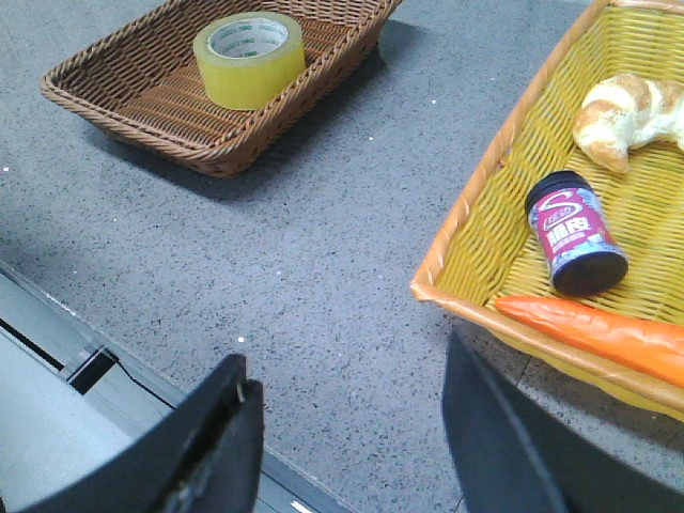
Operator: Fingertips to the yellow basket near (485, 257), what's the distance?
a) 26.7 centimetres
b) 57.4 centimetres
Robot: a)
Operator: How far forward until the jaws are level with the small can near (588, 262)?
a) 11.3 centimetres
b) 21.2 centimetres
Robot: b)
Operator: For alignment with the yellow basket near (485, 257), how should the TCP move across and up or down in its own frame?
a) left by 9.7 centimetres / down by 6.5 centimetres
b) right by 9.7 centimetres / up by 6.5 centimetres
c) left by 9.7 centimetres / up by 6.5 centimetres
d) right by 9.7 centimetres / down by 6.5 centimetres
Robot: d)
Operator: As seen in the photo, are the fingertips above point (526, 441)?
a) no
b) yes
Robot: b)
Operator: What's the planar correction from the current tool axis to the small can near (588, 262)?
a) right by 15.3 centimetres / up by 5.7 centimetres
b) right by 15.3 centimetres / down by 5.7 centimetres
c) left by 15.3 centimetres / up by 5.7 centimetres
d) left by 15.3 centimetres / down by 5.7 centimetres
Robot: b)
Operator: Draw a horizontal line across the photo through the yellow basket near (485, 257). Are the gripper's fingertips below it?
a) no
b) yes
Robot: b)
